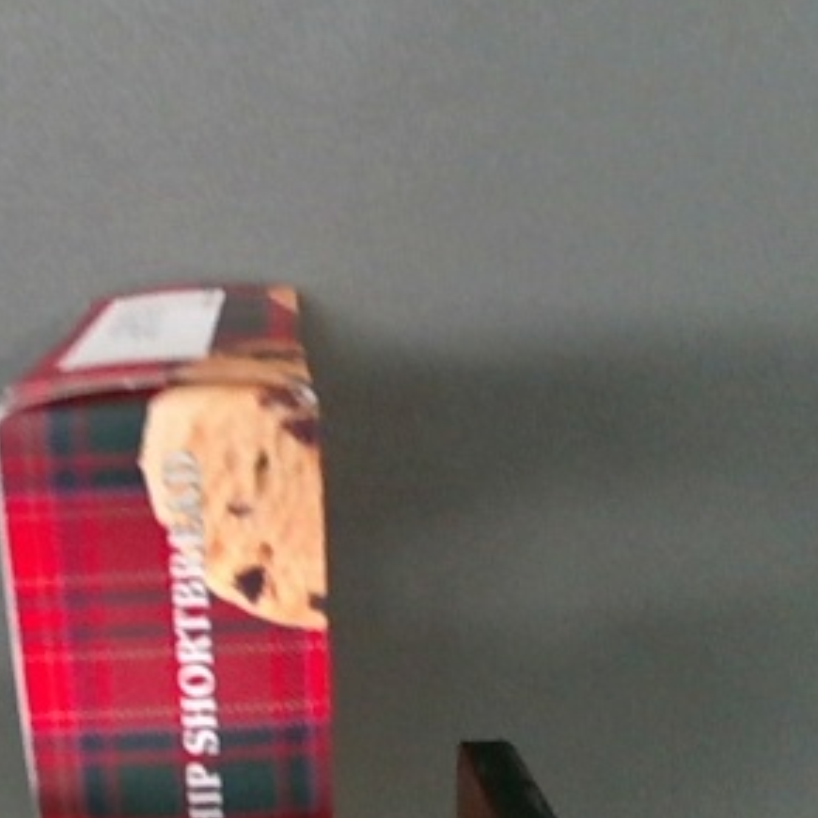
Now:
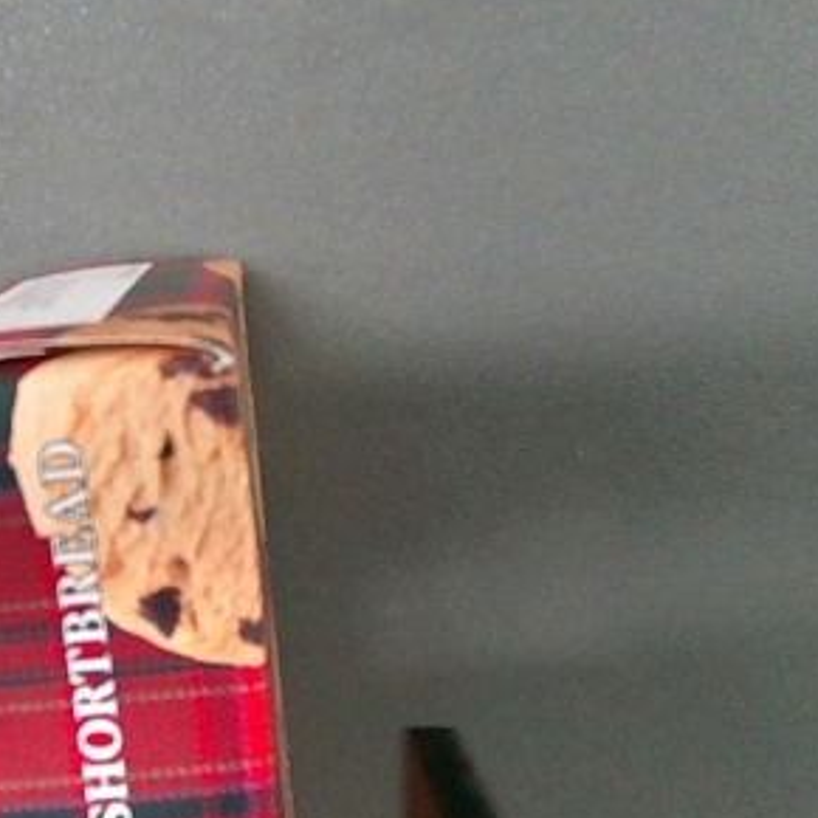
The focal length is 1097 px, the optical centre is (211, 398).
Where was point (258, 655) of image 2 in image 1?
[321, 621]
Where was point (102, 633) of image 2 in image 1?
[204, 599]
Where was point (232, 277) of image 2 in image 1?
[291, 306]
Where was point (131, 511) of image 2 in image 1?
[231, 507]
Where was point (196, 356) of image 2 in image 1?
[286, 391]
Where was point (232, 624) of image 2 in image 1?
[303, 596]
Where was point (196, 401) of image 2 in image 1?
[285, 426]
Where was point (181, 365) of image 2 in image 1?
[274, 397]
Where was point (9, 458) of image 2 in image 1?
[140, 463]
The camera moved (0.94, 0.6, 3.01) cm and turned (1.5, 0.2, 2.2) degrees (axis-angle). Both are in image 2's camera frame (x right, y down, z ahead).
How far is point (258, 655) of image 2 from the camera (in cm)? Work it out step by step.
In image 1: (321, 621)
Lens distortion: small
Without the rotation = (321, 621) rotated by (-1.5, -0.2, -2.2) degrees = (327, 647)
Disparity in x = 327 - 258 = 69 px
Pixels from centre = 327 - 211 = 116 px
Depth = (focal length · move right - pixels from centre · move ahead) / disparity = (1097 · 0.94 - 116 · 3.01) / 69 = (1031.18 - 349.16) / 69 = 682.02 / 69 = 9.9 cm
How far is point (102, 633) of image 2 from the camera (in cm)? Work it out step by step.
In image 1: (204, 599)
Lens distortion: small
Without the rotation = (204, 599) rotated by (-1.5, -0.2, -2.2) degrees = (208, 629)
Disparity in x = 208 - 102 = 106 px
Pixels from centre = 208 - 211 = -3 px
Depth = (focal length · move right - pixels from centre · move ahead) / disparity = (1097 · 0.94 - (-3) · 3.01) / 106 = (1031.18 - (-9.03)) / 106 = 1040.21 / 106 = 9.8 cm
